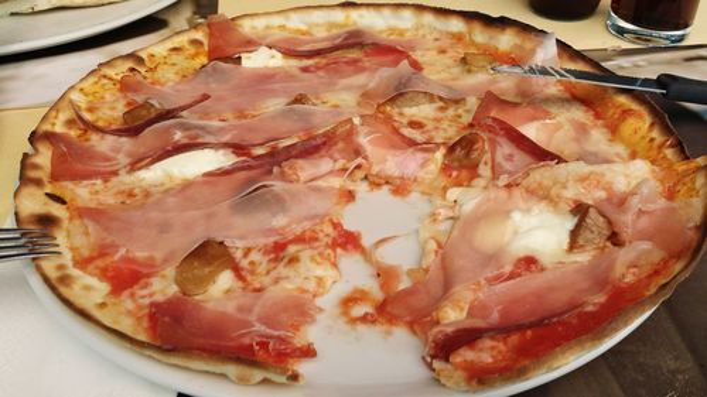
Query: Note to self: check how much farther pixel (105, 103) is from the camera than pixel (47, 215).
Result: 3.7 inches
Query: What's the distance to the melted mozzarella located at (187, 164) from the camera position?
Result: 23.1 inches
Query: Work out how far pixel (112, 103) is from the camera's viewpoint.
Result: 25.1 inches
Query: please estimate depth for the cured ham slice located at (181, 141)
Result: 23.6 inches
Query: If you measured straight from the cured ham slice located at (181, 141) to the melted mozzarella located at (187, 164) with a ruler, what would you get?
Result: 0.7 inches
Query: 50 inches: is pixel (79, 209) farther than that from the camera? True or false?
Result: false
